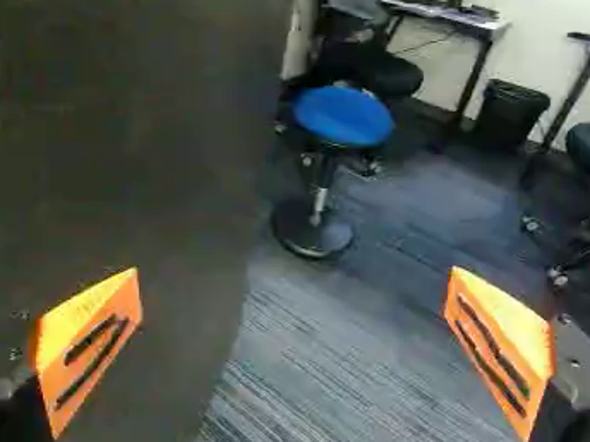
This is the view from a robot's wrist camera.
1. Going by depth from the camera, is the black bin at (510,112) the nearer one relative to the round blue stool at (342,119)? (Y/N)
N
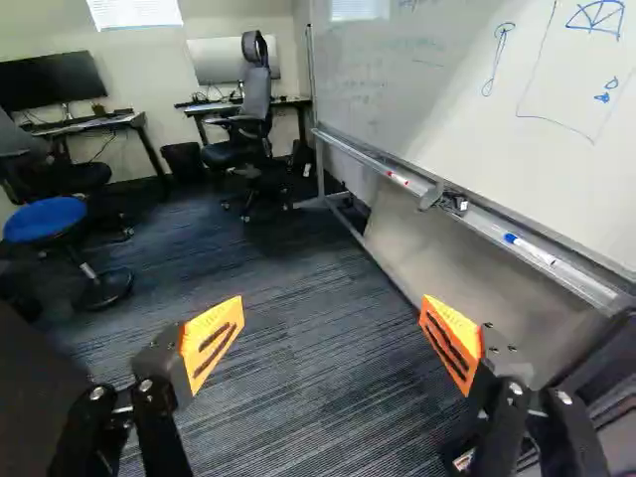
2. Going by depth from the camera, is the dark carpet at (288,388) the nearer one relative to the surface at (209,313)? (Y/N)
N
